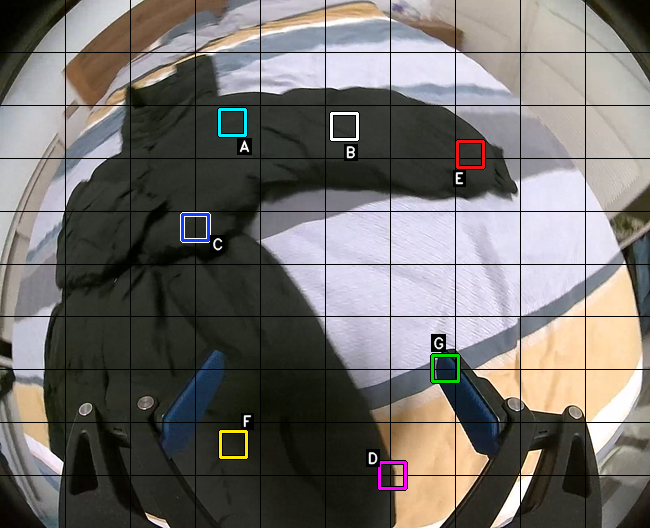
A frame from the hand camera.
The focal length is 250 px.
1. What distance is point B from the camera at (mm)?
259
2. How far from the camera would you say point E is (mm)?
242
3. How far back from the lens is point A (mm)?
303
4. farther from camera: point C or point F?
point C
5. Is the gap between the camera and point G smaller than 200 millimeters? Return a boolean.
True
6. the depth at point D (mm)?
159
